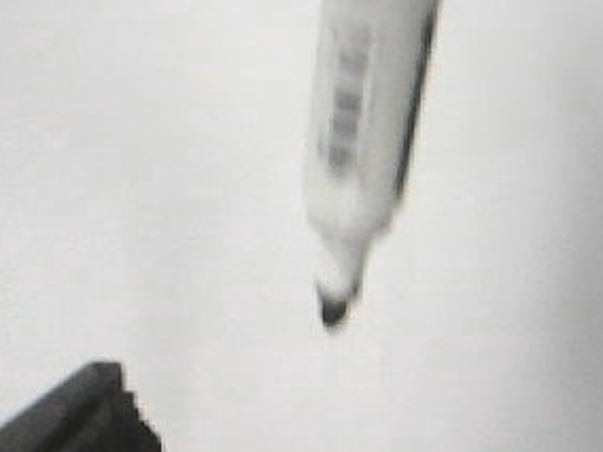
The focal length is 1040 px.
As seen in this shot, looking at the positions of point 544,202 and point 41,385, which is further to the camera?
point 544,202

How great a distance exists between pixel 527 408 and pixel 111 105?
0.161 metres

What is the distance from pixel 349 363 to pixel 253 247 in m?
0.046

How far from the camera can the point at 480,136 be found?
339 millimetres

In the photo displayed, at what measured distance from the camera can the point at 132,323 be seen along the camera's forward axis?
0.980 ft

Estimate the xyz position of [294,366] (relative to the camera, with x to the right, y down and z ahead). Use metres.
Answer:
(-0.002, 0.041, 0.311)

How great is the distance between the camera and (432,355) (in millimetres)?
325

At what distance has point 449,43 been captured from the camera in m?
0.338

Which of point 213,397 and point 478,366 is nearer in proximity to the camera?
point 213,397

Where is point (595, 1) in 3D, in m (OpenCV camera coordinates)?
(0.105, -0.081, 0.362)

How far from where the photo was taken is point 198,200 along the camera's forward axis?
307 mm

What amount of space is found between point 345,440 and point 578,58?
0.509 feet

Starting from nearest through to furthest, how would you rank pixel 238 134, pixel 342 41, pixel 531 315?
pixel 342 41 → pixel 238 134 → pixel 531 315

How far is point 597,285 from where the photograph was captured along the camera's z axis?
1.146 ft

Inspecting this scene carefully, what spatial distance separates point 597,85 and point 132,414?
288 mm

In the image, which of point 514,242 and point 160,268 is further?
point 514,242

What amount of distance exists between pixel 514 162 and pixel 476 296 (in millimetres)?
47

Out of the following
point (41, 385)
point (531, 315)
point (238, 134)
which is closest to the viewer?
point (41, 385)

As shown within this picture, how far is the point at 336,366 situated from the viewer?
315 millimetres

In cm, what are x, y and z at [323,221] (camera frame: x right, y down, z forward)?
(0.3, -0.1, 15.0)

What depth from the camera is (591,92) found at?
357mm

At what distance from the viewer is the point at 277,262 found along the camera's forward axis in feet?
1.024

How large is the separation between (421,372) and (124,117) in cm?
11.8
